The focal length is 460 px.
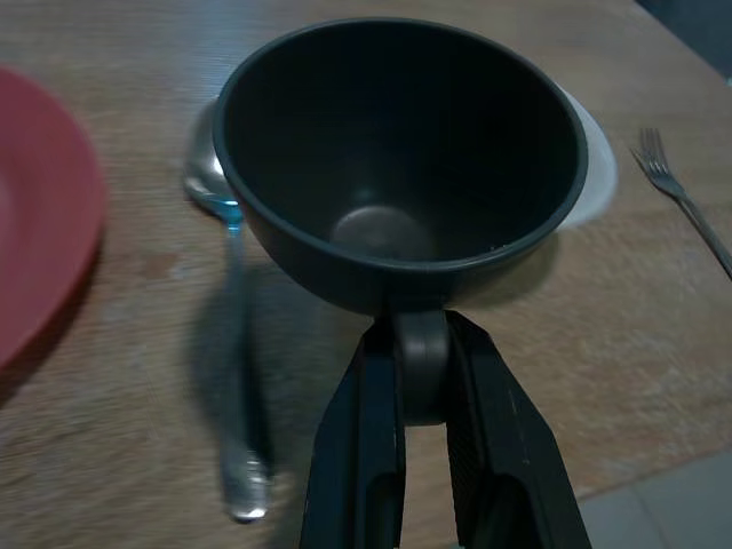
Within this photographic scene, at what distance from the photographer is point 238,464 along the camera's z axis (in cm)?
15.6

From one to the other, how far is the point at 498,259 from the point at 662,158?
0.303 m

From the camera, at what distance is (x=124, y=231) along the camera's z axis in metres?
0.200

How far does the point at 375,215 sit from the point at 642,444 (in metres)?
0.147

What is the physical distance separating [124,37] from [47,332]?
0.654ft

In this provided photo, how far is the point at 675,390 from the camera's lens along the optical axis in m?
0.208

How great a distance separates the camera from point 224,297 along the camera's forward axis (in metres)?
0.191

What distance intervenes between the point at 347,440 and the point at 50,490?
12.3cm

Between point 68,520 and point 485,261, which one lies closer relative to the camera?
point 485,261

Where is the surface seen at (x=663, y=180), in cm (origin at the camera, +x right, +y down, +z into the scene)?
(19.9, -6.0, 30.0)

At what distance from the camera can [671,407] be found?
0.203 m

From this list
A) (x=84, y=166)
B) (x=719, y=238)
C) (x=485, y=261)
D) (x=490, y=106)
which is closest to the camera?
(x=485, y=261)

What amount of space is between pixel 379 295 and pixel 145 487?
0.363 feet

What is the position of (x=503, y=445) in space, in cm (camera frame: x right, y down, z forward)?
(2.1, 2.6, 6.9)

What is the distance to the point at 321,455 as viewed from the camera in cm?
7.1

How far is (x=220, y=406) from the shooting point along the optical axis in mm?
166

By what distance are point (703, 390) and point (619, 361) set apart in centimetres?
4.1

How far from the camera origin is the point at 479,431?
0.071 m

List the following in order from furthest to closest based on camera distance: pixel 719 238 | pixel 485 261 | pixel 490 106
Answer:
pixel 719 238 > pixel 490 106 > pixel 485 261

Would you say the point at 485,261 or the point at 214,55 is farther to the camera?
the point at 214,55

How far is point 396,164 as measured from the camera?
16.0cm

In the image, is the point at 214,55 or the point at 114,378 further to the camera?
the point at 214,55

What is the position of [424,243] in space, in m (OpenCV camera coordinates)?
(0.022, -0.010, 0.161)
